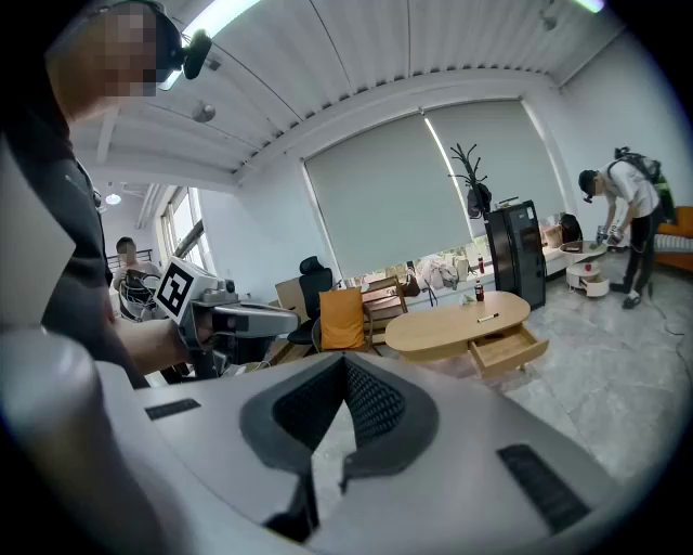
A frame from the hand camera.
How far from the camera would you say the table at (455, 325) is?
Roughly 90.0 centimetres.
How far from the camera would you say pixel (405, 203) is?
Roughly 183.1 centimetres.
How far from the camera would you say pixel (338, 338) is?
Roughly 126.6 centimetres.
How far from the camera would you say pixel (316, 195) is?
Roughly 211.8 centimetres.
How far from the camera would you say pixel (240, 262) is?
Roughly 247.4 centimetres.
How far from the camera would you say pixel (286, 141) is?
Roughly 175.3 centimetres.
